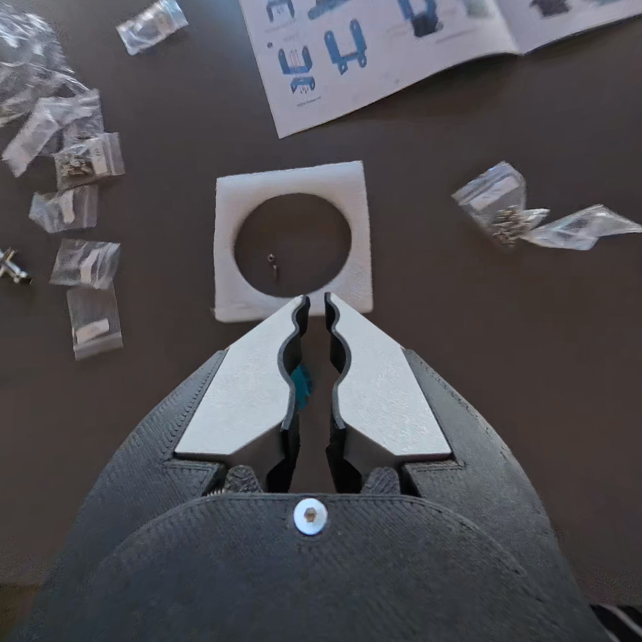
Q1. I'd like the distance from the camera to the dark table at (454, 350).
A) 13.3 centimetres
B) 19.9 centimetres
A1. B)

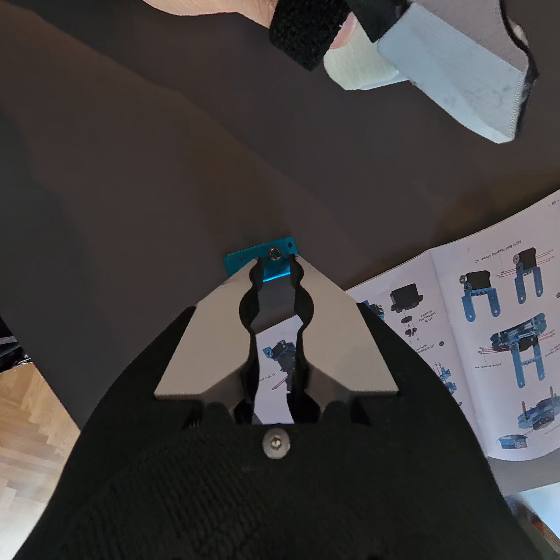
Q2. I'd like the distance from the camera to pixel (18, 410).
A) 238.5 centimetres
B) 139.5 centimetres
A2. B)

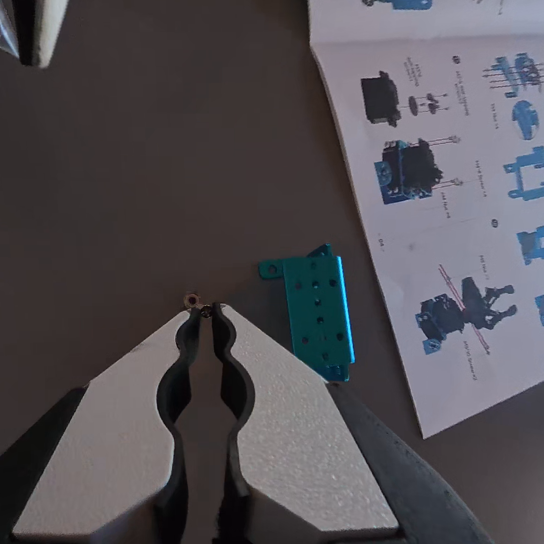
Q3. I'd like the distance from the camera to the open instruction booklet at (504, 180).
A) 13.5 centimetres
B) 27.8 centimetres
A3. B)

